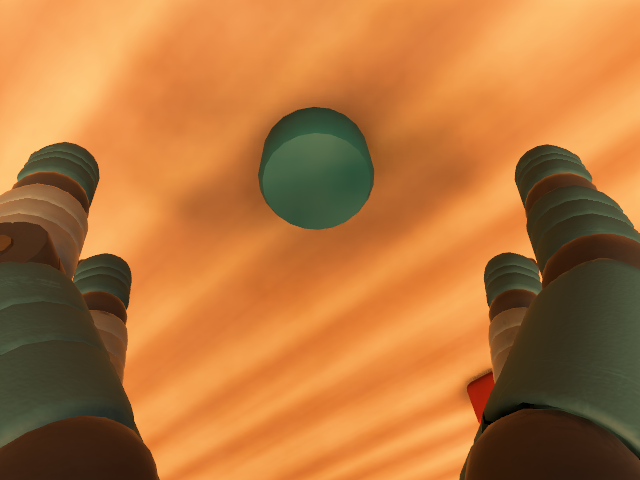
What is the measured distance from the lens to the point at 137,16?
5.53 inches

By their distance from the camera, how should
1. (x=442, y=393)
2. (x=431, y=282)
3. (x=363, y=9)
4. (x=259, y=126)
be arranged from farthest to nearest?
(x=442, y=393), (x=431, y=282), (x=259, y=126), (x=363, y=9)

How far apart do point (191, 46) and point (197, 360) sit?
0.171 m

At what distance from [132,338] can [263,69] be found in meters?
0.164

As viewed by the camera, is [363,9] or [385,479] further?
[385,479]

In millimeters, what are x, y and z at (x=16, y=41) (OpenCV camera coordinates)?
(-105, -68, 144)

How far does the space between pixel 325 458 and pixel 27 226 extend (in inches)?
11.63

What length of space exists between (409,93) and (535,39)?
0.047m

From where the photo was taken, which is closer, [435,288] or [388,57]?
[388,57]

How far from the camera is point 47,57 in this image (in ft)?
0.482

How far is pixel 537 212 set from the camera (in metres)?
0.093

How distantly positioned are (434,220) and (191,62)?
12.0 cm

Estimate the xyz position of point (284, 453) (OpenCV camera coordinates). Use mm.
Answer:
(-26, 157, 306)

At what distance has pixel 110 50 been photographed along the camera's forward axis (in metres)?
0.146

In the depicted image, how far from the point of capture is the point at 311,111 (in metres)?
0.156

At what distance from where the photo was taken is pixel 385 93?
15.8 cm

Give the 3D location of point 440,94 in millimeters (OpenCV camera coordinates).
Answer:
(46, -55, 158)

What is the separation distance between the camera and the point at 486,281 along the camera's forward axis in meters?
0.135

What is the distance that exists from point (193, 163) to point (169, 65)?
0.125 ft

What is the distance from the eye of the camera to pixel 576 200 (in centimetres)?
8.6

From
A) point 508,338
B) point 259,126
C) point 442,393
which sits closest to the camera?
point 508,338

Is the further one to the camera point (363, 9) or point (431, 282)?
point (431, 282)

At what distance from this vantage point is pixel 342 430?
0.291 meters
